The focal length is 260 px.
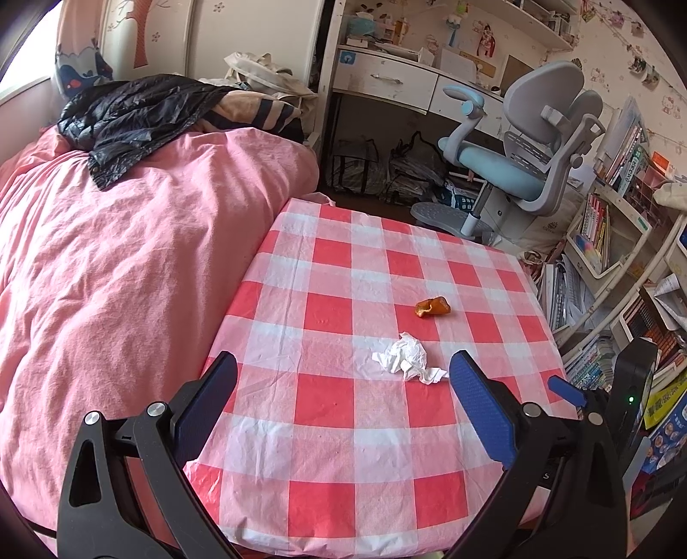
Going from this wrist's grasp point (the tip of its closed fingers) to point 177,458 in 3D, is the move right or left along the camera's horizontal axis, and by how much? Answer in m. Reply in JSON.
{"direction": "left", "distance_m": 0.048}

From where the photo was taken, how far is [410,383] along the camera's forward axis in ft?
0.858

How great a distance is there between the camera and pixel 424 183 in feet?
4.519

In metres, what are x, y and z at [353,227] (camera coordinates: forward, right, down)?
(0.436, 0.019, -0.087)

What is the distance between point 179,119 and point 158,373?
54.6 centimetres

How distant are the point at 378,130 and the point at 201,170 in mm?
1340

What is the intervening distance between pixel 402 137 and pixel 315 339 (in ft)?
4.992

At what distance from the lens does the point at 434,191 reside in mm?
1420

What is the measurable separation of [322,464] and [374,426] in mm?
62

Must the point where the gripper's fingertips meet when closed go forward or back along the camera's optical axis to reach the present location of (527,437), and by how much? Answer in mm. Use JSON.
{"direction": "back", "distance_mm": 79}

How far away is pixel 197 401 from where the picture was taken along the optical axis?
74mm

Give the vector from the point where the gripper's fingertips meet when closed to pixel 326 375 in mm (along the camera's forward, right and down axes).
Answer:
(122, -15, 60)

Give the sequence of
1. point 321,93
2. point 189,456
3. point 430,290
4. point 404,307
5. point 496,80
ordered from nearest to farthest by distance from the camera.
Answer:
1. point 189,456
2. point 404,307
3. point 430,290
4. point 321,93
5. point 496,80

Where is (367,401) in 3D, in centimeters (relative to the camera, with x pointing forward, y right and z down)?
(23.9, 2.5, 11.9)

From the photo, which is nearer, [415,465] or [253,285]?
[415,465]

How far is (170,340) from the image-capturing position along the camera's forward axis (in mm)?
210

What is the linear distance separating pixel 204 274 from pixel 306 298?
4.93 inches

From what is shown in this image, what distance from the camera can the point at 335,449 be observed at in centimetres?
19.9

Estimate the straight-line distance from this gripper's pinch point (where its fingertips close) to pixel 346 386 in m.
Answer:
0.137

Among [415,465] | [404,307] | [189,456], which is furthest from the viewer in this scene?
[404,307]

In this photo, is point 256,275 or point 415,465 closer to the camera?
point 415,465

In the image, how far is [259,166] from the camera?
1.446ft

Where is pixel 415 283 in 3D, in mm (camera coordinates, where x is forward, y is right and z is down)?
(374, 107, 6)

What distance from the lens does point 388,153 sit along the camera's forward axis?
1.451 m

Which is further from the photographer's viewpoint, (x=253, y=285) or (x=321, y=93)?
(x=321, y=93)

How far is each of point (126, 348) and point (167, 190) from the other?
262 millimetres

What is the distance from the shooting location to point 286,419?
0.211m
